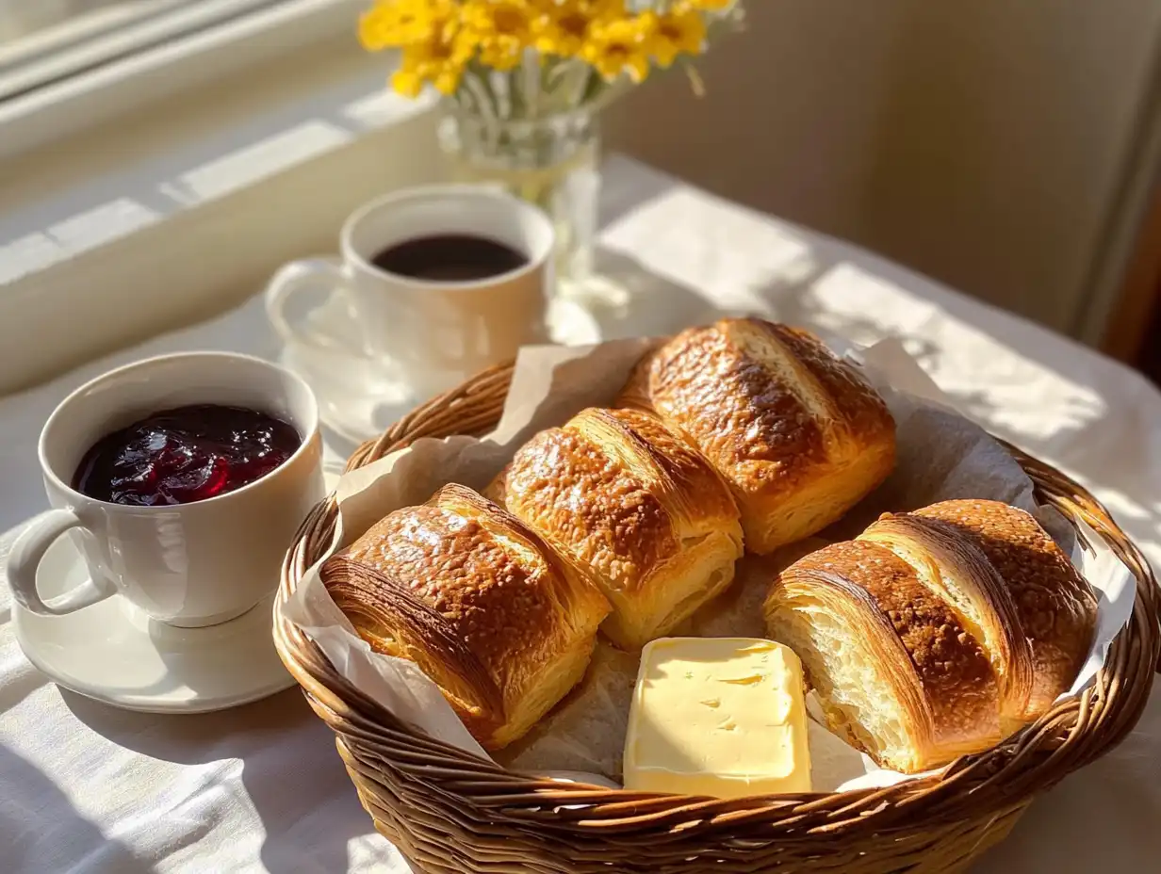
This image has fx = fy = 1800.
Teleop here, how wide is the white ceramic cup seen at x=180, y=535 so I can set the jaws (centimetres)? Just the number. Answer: 11.9
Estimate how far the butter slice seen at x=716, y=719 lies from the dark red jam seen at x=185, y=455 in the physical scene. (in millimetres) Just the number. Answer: 198
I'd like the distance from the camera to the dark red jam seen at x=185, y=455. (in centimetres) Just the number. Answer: 60.2
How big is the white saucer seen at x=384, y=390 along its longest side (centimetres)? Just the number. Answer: 12.3
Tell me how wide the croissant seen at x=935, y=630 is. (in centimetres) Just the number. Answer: 10.1
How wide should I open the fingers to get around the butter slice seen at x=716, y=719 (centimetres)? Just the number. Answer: 5.4
